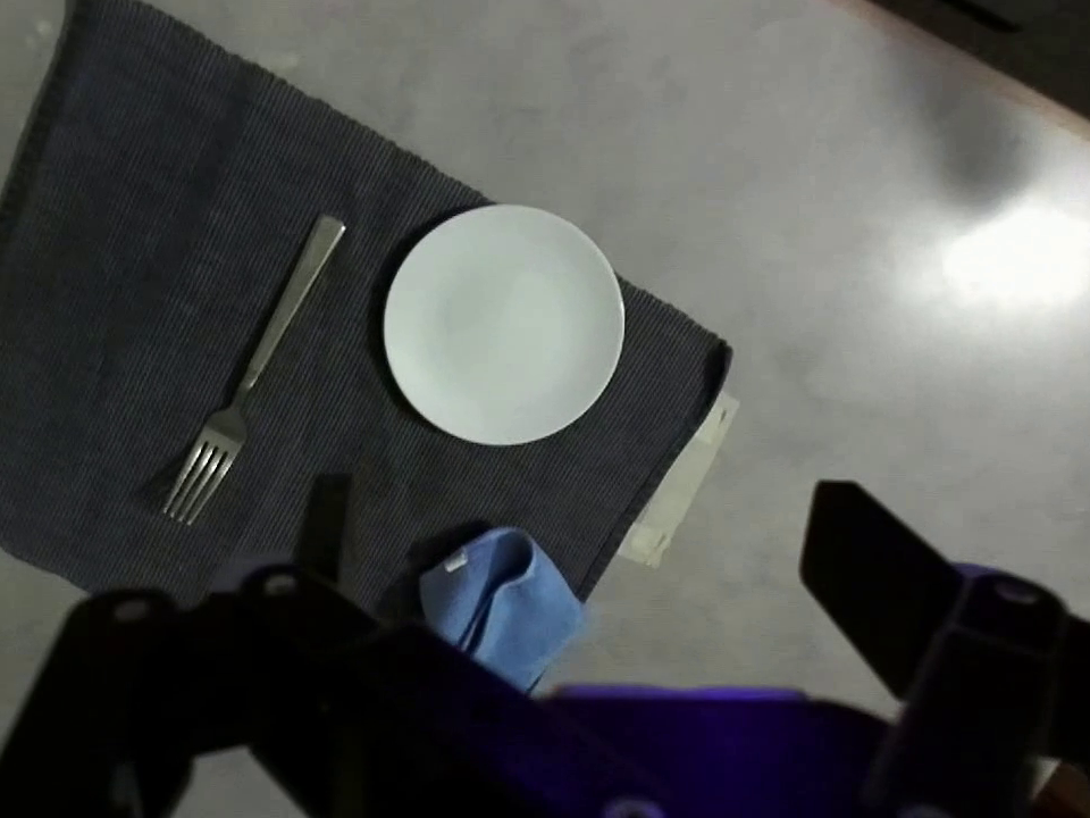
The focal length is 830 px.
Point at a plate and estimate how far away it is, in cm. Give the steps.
Position in the image: (506, 308)
Opposite edges: (384, 325), (622, 325)
Apparent size = 622 − 384 = 238 px
Physical size ≈ 14.0 cm
Distance = focal length × physical size / apparent size = 830 × 14.0 / 238 = 48.8 cm
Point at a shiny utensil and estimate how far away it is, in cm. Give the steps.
Position in the image: (224, 433)
Opposite edges: (176, 519), (341, 223)
Apparent size = √((341 − 176)² + (519 − 223)²) = 339 px
Physical size ≈ 20.7 cm
Distance = focal length × physical size / apparent size = 830 × 20.7 / 339 = 50.7 cm
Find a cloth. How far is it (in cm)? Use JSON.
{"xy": [184, 163], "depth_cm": 47.6}
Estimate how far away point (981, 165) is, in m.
0.491
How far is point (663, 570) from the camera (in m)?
0.541
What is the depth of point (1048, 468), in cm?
53.6
